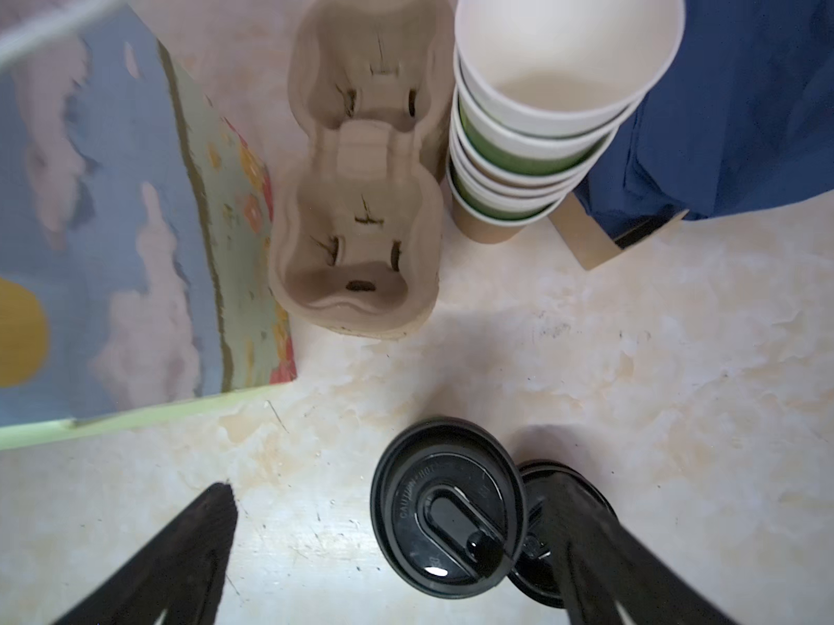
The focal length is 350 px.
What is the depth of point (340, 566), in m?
0.304
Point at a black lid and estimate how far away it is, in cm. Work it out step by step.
Position in the image: (449, 519)
Edge pixels: (371, 514), (523, 501)
Size in the image = √((523 - 371)² + (514 - 501)²) = 153 px
True size ≈ 8.5 cm
Depth = focal length · true size / size in the image = 350 · 8.5 / 153 = 19.4 cm
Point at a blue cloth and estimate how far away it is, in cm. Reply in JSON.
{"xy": [751, 131], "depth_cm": 27.4}
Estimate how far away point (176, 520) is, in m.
0.078
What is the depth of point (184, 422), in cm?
33.6
